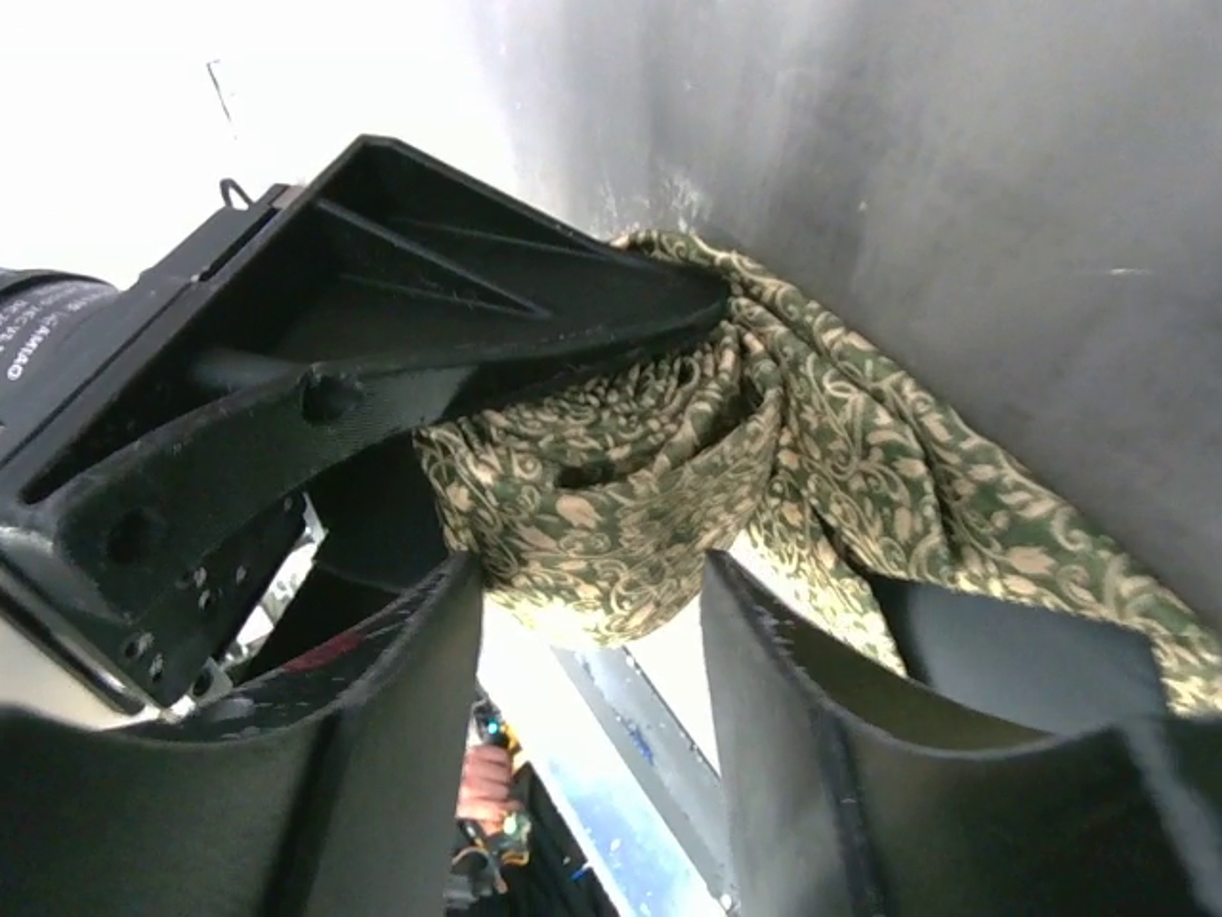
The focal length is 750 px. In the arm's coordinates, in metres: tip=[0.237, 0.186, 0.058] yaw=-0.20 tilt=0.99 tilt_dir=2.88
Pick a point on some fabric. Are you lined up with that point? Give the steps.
Fabric: pixel (778, 444)
Spot straight below the gripper: (592, 566)
Error right in the image ≈ 0.007 m
Error up in the image ≈ 0.018 m
Image right, in the arm's axes = (cos(yaw), sin(yaw)) = (cos(-0.20), sin(-0.20)) = (0.980, -0.199)
Image up, in the arm's axes = (-sin(yaw), cos(yaw)) = (0.199, 0.980)
Move = error right × image right + error up × image up = 0.007 × (0.980, -0.199) + 0.018 × (0.199, 0.980) = (0.010, 0.016) m
Goal = tip + move = (0.237, 0.186) + (0.010, 0.016) = (0.247, 0.202) m
Distance to move = √(0.010² + 0.016²) = 0.019 m
Lined up (within 0.02 m)? 0.019 < 0.02, so yes
